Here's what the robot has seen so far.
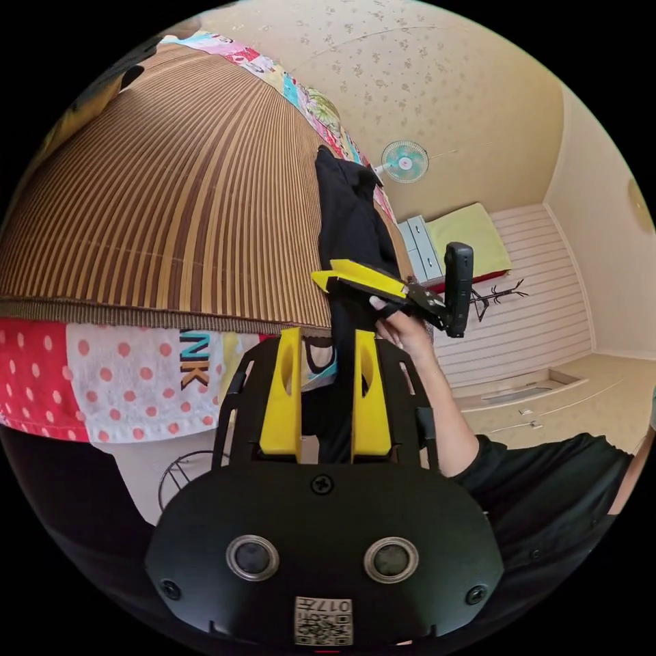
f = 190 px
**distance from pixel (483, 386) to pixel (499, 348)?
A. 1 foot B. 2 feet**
B

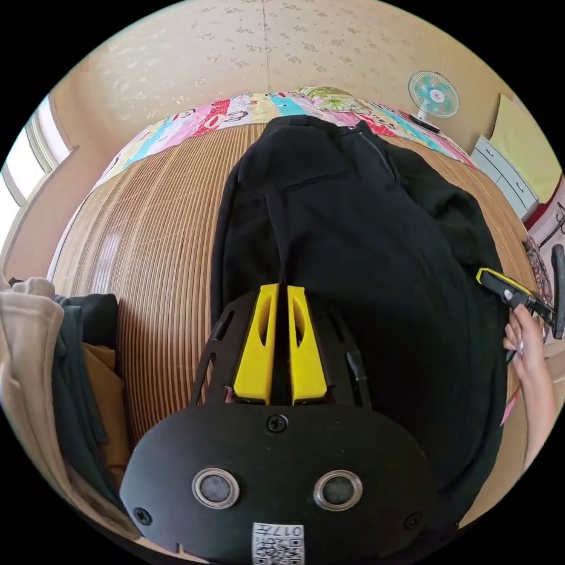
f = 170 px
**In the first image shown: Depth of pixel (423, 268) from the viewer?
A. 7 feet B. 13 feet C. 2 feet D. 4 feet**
A

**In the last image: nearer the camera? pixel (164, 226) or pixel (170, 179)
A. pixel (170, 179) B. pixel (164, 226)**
B

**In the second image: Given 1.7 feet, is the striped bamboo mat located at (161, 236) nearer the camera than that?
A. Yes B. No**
A

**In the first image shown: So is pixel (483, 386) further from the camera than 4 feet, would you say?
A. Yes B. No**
A

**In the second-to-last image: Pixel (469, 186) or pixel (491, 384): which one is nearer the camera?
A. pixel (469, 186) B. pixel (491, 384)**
A

